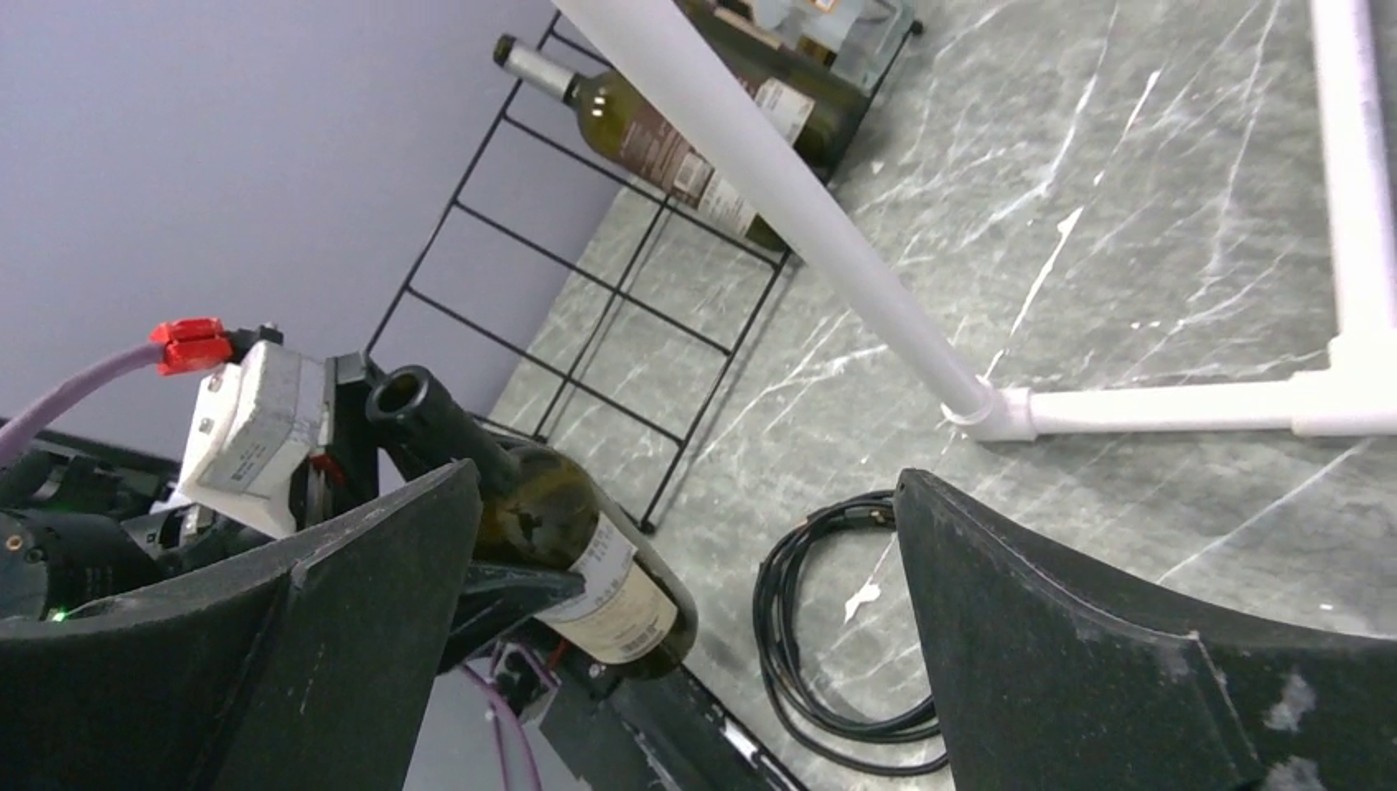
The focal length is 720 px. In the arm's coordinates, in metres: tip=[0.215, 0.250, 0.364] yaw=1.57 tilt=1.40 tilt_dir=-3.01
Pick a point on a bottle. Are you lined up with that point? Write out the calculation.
Bottle: pixel (555, 526)
Going straight down, the gripper lands at: (1081, 660)
Error right in the image ≈ -0.169 m
Error up in the image ≈ 0.049 m
Image right, in the arm's axes = (cos(yaw), sin(yaw)) = (cos(1.57), sin(1.57)) = (0.001, 1.000)
Image up, in the arm's axes = (-sin(yaw), cos(yaw)) = (-1.000, 0.001)
Move = error right · image right + error up · image up = -0.169 · (0.001, 1.000) + 0.049 · (-1.000, 0.001) = (-0.049, -0.169) m
New position = tip + move = (0.215, 0.250) + (-0.049, -0.169) = (0.166, 0.081) m
Distance to move = √((-0.049)² + (-0.169)²) = 0.176 m
Lined up (within 0.02 m)? 0.176 ≥ 0.02, so no
